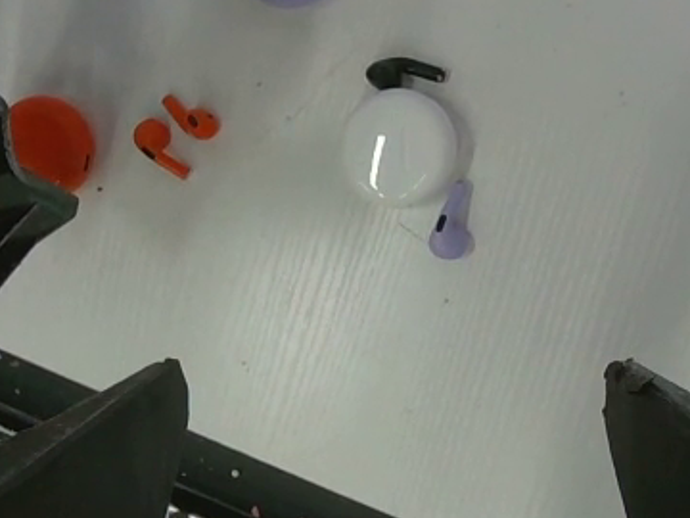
Q: how far the black earbud located at column 388, row 73 from gripper fingers
(a) 304 millimeters (b) 124 millimeters (c) 194 millimeters (d) 478 millimeters
A: (c) 194 millimeters
